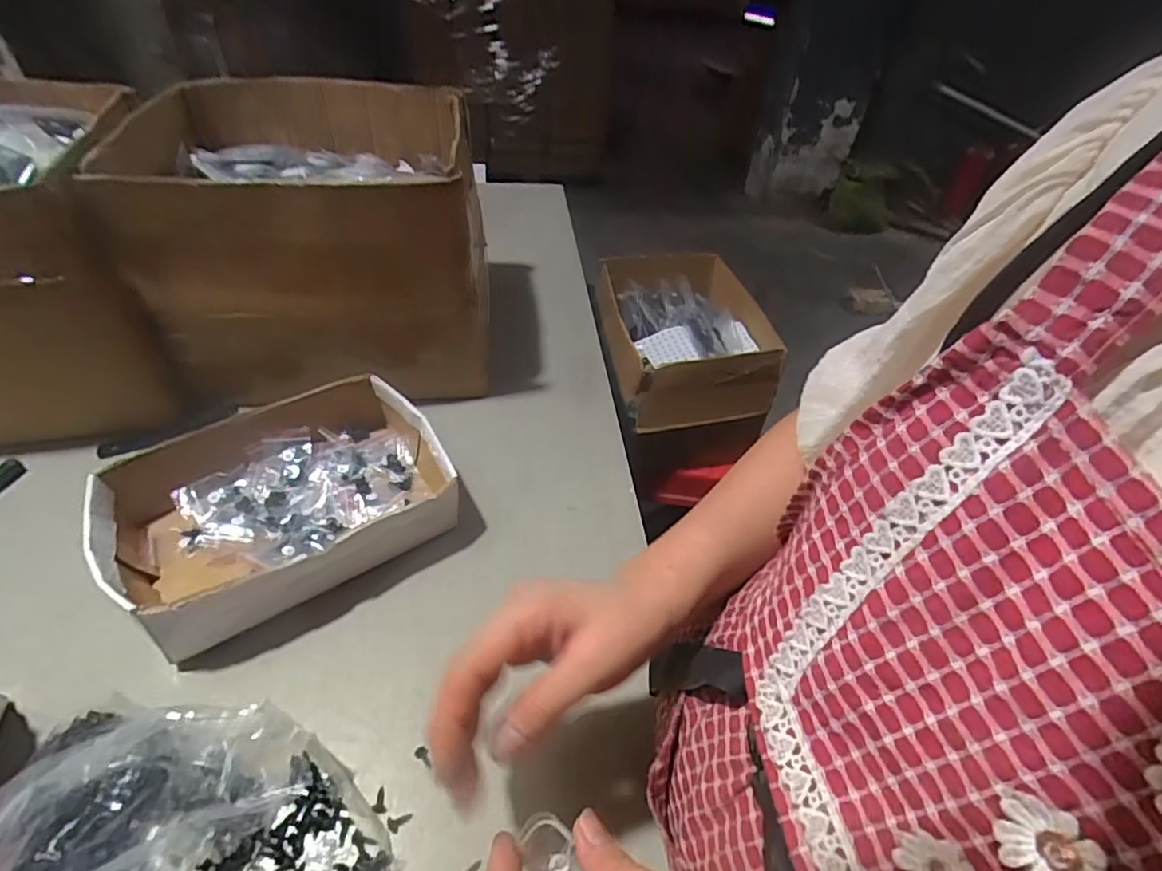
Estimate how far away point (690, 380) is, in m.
0.99
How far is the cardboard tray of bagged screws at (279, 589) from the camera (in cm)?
50.5
